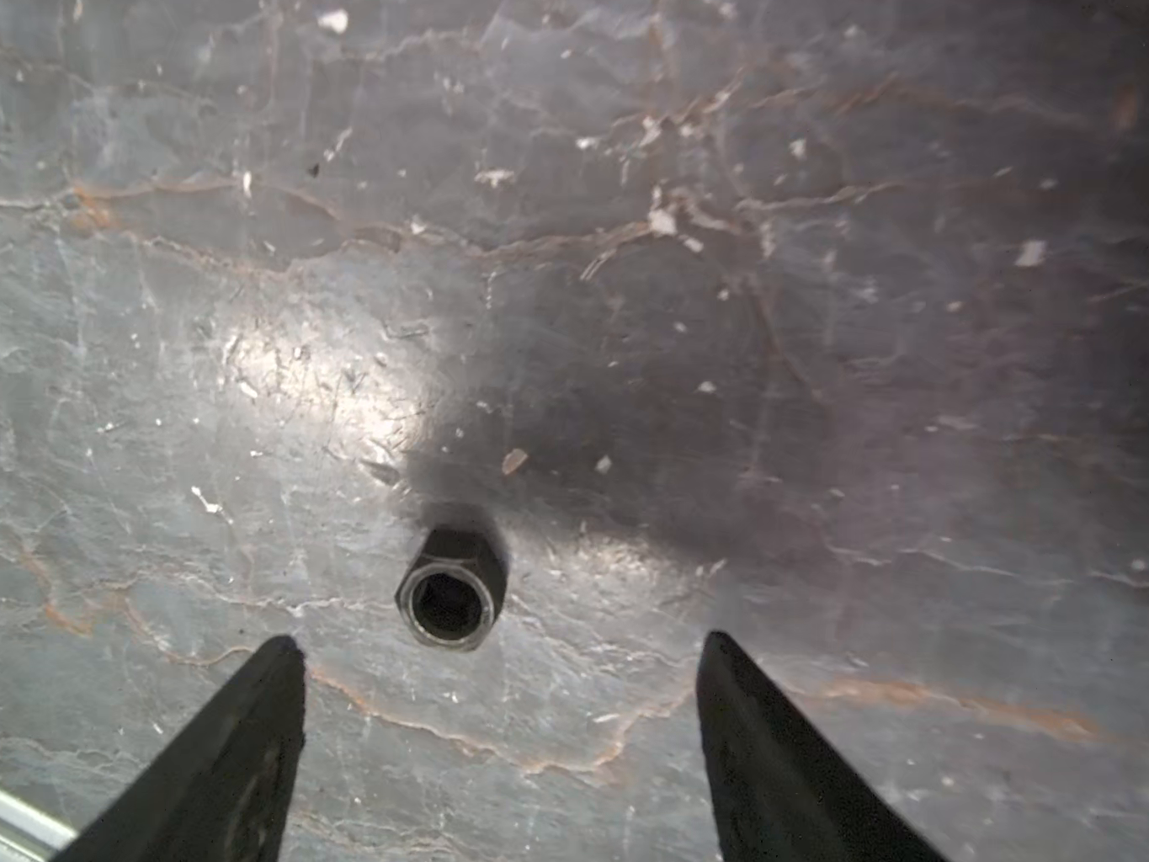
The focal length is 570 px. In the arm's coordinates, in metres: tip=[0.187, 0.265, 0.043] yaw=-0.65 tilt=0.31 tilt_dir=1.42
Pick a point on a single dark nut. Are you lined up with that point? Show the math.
Single dark nut: at (449, 596)
Going straight down, the gripper lands at: (514, 579)
Error right in the image: about -0.014 m
Error up in the image: about -0.004 m
Image right, in the arm's axes = (cos(yaw), sin(yaw)) = (cos(-0.65), sin(-0.65)) = (0.796, -0.605)
Image up, in the arm's axes = (-sin(yaw), cos(yaw)) = (0.605, 0.796)
Move = error right * image right + error up * image up = -0.014 * (0.796, -0.605) + (-0.004) * (0.605, 0.796) = (-0.014, 0.005) m
Target = tip + move = (0.187, 0.265) + (-0.014, 0.005) = (0.173, 0.270) m
Length of the move = sqrt((-0.014)^2 + 0.005^2) = 0.015 m
Lined up (within 0.02 m)? 0.015 < 0.02, so yes
